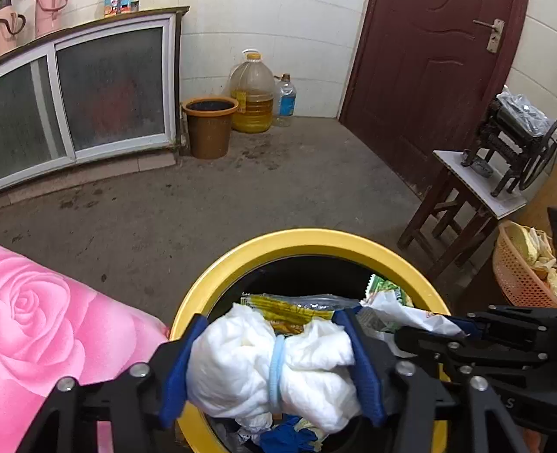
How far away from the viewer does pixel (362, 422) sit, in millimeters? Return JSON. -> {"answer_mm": 278}
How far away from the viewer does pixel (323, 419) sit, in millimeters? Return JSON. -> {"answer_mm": 74}
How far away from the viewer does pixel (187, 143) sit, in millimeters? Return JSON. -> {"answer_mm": 1256}
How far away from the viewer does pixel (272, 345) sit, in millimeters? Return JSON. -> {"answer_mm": 94}
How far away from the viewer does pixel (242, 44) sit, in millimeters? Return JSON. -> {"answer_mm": 1332}
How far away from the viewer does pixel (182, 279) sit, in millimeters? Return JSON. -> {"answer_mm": 771}
